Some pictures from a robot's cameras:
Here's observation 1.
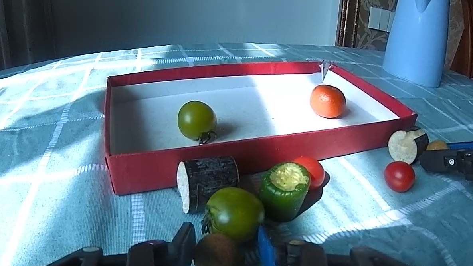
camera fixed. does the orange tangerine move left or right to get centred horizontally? Left
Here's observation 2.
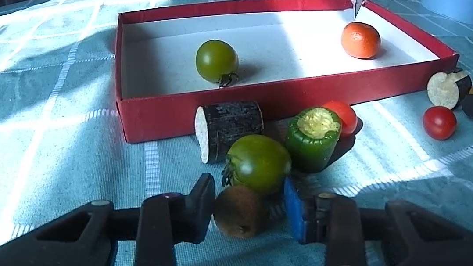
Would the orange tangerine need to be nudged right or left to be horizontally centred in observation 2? Left
